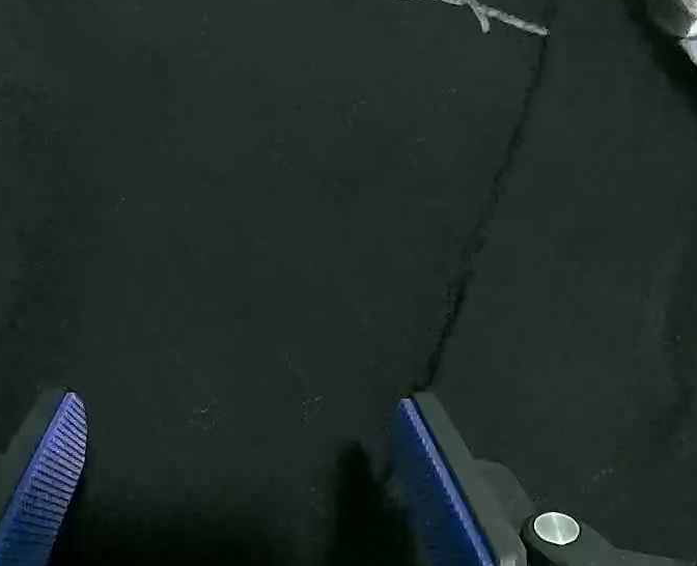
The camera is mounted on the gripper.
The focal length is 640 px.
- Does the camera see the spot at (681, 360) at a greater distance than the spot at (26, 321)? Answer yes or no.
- yes
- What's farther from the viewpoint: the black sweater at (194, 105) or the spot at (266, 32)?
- the spot at (266, 32)
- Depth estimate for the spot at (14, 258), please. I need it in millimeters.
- 121 millimetres
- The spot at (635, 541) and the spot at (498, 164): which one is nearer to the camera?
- the spot at (635, 541)
